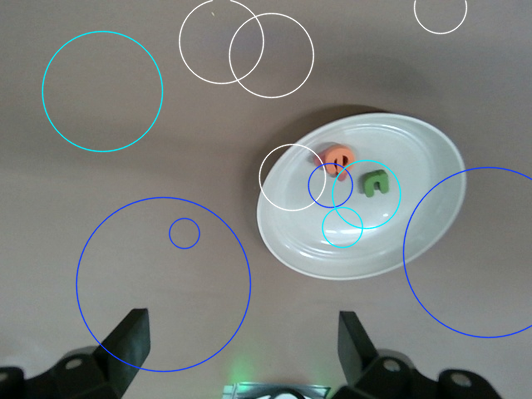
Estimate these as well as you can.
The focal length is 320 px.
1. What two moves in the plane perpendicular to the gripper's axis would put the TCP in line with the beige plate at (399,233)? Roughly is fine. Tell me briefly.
Move 16 cm to the right and 0 cm up.
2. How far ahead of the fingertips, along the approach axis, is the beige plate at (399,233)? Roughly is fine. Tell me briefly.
19 cm ahead.
